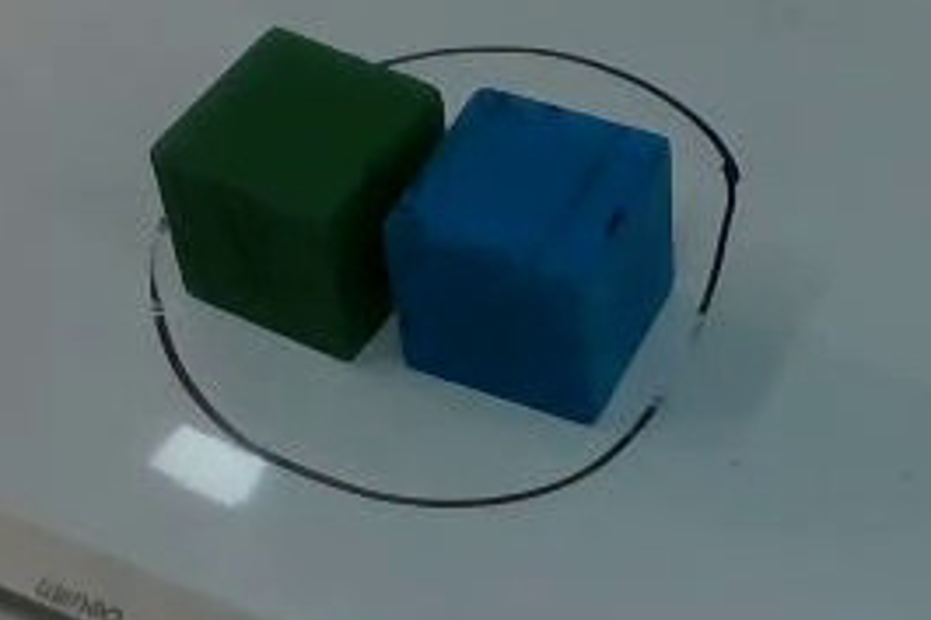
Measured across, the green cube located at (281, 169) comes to 6 cm.
